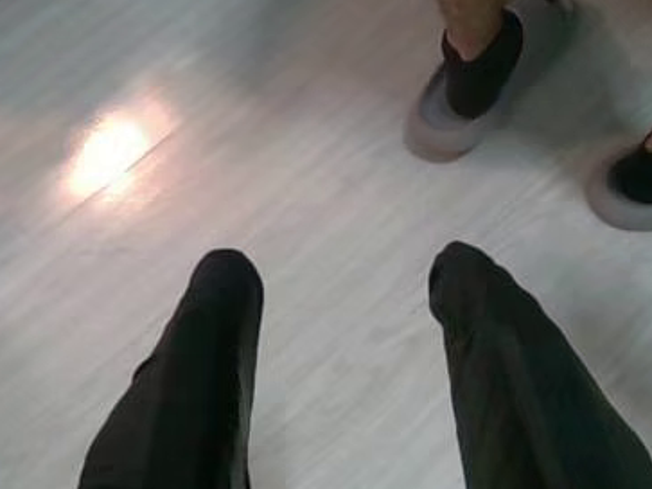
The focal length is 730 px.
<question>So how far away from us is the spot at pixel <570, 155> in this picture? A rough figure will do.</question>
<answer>794mm</answer>
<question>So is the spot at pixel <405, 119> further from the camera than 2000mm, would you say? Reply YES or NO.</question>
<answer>NO</answer>
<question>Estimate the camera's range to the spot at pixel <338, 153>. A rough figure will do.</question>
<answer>827mm</answer>
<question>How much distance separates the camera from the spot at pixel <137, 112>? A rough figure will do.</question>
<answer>881mm</answer>
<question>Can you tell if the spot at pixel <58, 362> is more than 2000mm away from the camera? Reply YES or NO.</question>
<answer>NO</answer>
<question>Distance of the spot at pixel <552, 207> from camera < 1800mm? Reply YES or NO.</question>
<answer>YES</answer>
